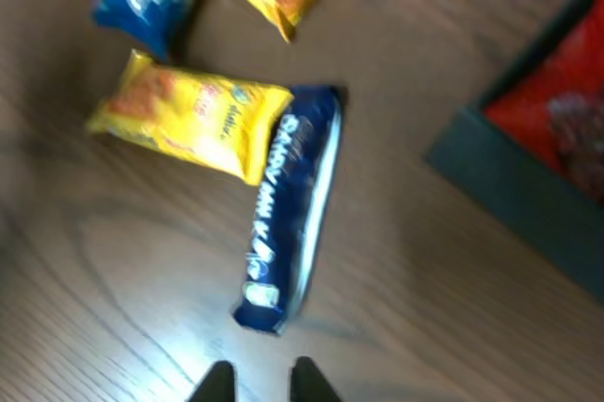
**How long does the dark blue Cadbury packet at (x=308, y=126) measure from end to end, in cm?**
14.5 cm.

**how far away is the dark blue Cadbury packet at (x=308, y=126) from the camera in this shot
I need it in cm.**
24.4 cm.

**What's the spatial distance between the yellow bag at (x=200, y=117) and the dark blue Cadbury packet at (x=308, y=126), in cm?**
6.2 cm.

